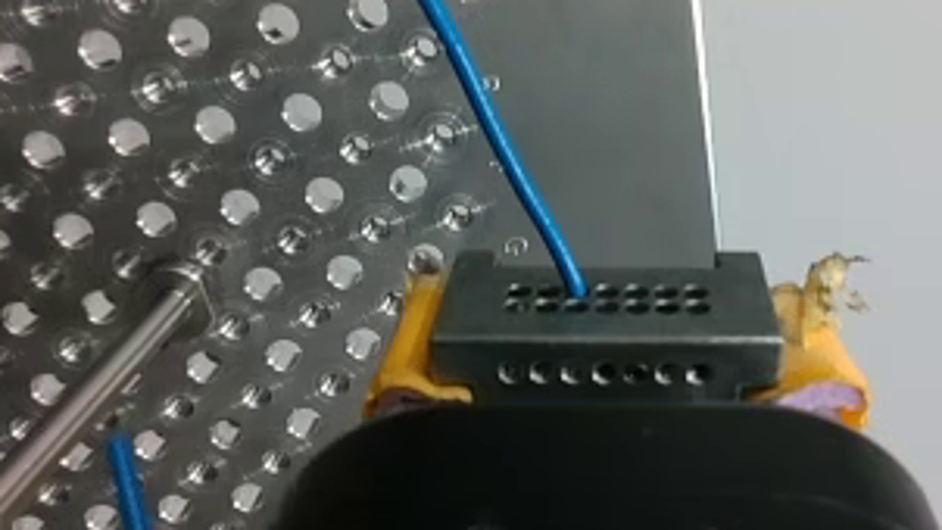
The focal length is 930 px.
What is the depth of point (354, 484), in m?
0.082
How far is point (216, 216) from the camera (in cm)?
22.3
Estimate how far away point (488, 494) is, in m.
0.080
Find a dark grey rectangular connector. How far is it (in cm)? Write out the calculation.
Position in the image: (672, 332)
Edge pixels: (438, 327), (775, 327)
Span in pixels = 775 − 438 = 337 px
Actual span ≈ 4.4 cm
Distance = focal length × actual span / span in pixels = 930 × 4.4 / 337 = 12.1 cm
